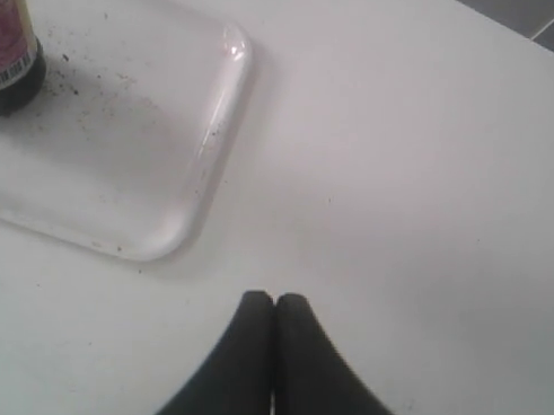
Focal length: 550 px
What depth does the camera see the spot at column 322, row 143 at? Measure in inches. 15.6 in
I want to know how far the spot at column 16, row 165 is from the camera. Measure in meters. 0.340 m
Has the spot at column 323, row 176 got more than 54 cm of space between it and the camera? No
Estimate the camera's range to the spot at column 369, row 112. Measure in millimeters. 415 mm
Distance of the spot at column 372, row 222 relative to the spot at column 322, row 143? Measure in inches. 2.6 in
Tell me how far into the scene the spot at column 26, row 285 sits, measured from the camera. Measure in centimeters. 32.0 cm
